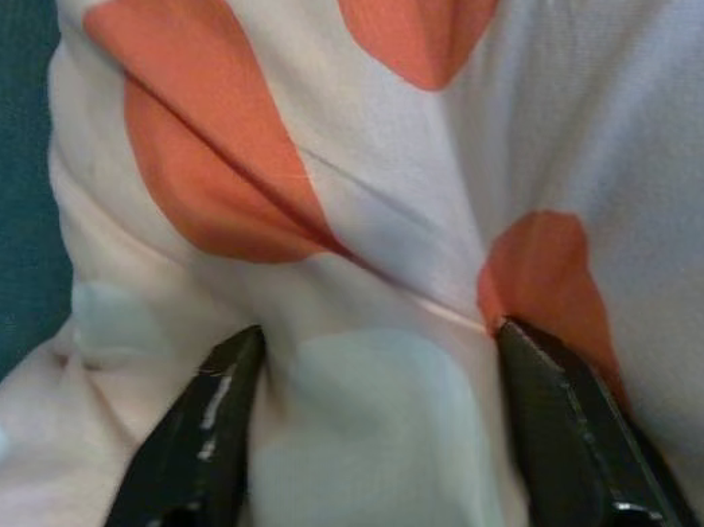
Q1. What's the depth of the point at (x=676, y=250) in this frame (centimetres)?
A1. 7.8cm

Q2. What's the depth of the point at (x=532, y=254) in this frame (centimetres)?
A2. 9.6cm

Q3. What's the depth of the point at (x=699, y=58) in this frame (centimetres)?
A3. 7.1cm

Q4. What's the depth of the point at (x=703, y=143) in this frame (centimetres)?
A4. 7.2cm

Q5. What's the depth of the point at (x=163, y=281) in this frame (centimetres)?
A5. 10.8cm

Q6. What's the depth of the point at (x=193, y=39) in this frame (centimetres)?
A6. 9.4cm

